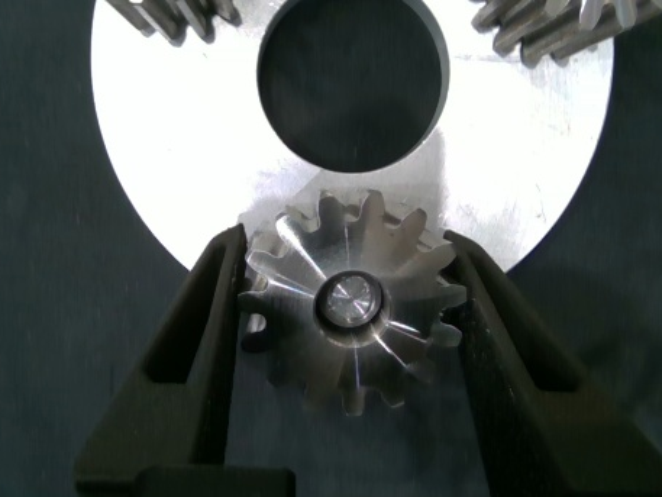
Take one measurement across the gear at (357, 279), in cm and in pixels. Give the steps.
Real size ≈ 4.4 cm
Endpoints: (333, 392), (376, 191)
Apparent size = √((376 − 333)² + (392 − 191)²) = 206 px
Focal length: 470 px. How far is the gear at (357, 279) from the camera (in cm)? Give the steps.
Depth = focal length × real size / apparent size = 470 × 4.4 / 206 = 10.0 cm
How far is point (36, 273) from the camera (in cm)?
13.8
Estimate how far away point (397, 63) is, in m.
0.131
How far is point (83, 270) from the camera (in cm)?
13.8
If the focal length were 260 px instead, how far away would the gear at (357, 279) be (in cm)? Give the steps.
Depth = focal length × real size / apparent size = 260 × 4.4 / 206 = 5.6 cm
